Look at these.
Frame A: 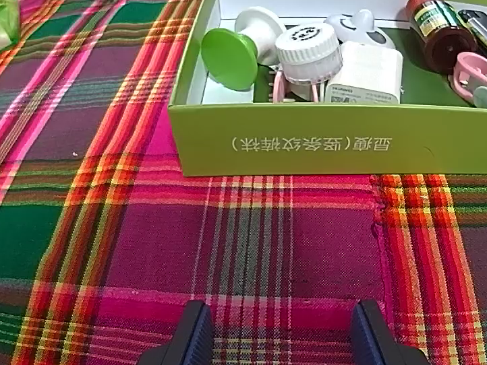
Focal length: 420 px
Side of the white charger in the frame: right.
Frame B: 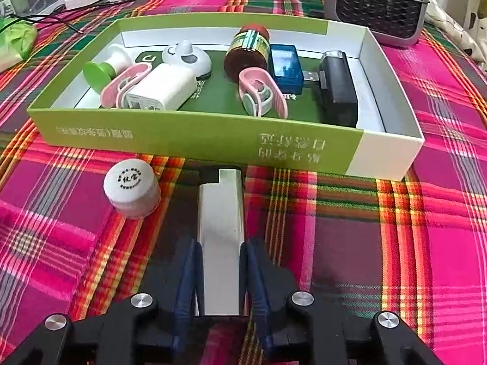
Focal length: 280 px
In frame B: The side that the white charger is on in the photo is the left.
